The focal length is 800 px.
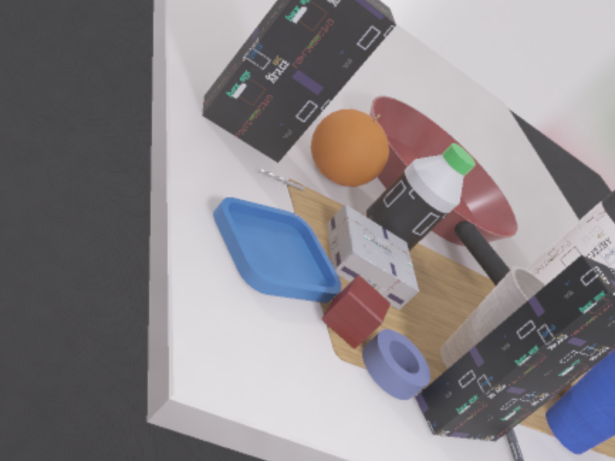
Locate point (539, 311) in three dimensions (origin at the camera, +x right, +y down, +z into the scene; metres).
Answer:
(0.167, 0.058, 0.573)

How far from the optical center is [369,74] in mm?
1209

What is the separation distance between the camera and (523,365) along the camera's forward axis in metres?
0.577

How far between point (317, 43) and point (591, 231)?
14.00 inches

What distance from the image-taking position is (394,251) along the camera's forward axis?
0.736m

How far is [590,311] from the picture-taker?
54.9 centimetres

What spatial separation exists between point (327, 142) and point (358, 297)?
22.7 cm

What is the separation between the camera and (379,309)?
62.3 centimetres

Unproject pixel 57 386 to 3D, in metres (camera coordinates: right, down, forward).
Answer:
(-0.465, 0.291, 1.505)

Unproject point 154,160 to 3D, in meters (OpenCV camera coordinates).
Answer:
(-0.130, -0.059, 0.681)

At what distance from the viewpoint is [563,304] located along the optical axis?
0.560m

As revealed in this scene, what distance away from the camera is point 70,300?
5.523 ft

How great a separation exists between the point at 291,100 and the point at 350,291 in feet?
0.708

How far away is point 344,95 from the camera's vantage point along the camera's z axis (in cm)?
105.9

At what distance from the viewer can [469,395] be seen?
0.599m
